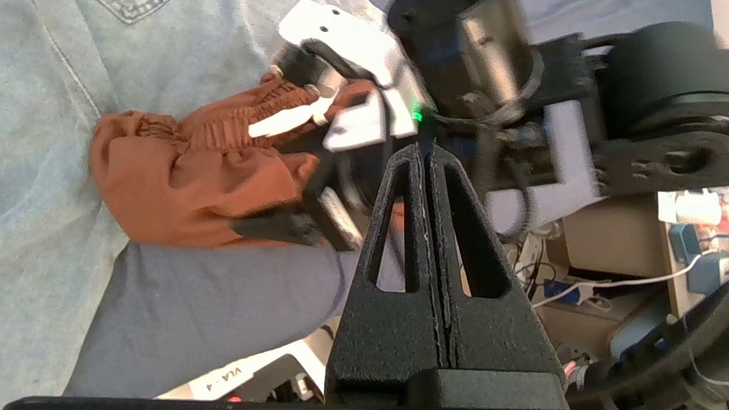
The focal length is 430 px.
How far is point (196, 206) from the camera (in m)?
0.338
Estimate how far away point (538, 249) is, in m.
1.615
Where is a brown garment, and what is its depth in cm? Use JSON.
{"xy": [188, 176], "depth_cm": 34.3}
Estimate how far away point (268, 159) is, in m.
0.351
